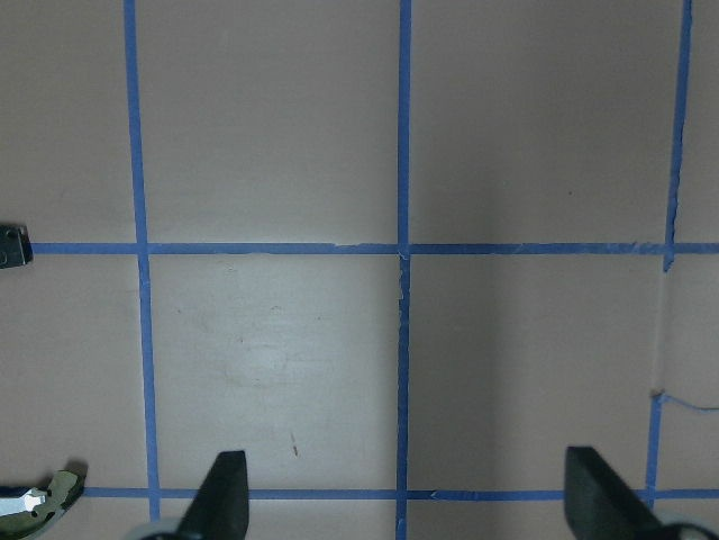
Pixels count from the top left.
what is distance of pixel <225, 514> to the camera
4.9 inches.

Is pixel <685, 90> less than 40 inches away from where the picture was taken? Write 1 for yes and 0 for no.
1

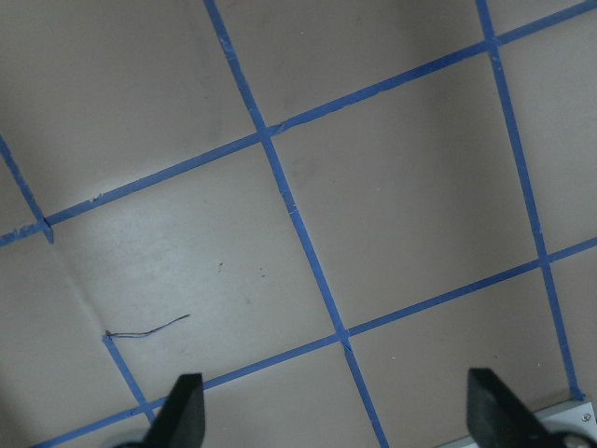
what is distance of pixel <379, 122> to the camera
17.2 inches.

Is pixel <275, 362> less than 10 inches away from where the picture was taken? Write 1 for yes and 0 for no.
0

